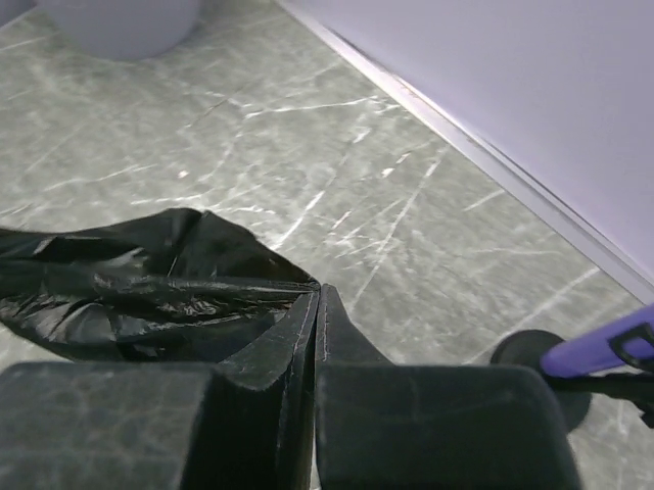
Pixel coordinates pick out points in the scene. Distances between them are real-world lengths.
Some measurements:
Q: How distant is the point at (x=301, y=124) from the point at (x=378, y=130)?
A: Roughly 10.1 centimeters in a straight line.
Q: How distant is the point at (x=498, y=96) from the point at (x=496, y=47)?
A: Roughly 6.6 centimeters in a straight line.
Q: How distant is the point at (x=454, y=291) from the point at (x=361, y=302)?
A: Roughly 11.2 centimeters in a straight line.
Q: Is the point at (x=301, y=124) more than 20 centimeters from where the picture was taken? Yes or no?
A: yes
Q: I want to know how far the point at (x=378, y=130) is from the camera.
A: About 53.0 centimeters from the camera.
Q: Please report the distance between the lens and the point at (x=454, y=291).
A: I'd estimate 47.5 centimeters.
